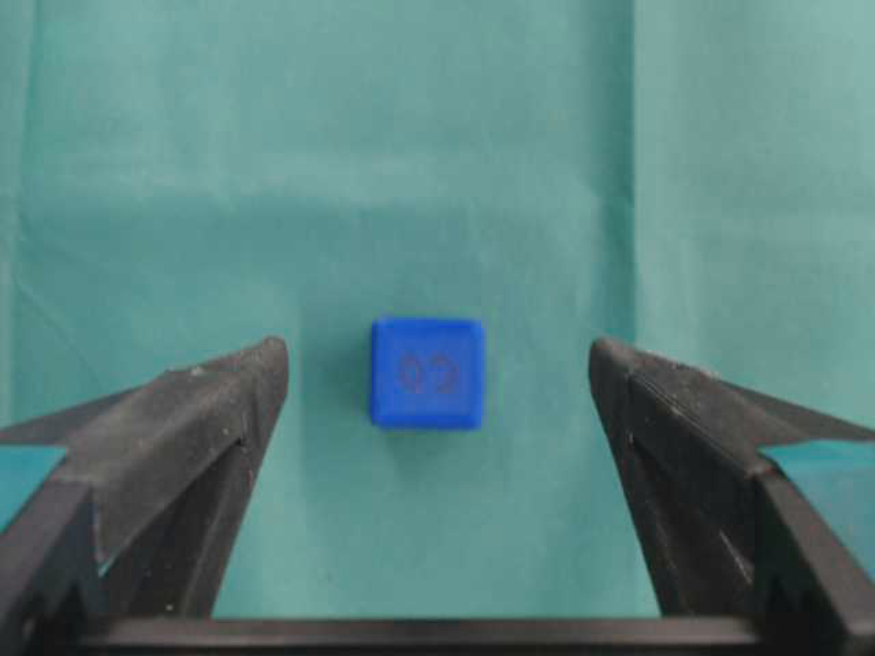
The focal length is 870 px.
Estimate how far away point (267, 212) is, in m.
0.345
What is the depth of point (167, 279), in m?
0.342
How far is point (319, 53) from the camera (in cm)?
35.0
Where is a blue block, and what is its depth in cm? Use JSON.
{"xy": [428, 373], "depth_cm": 30.0}
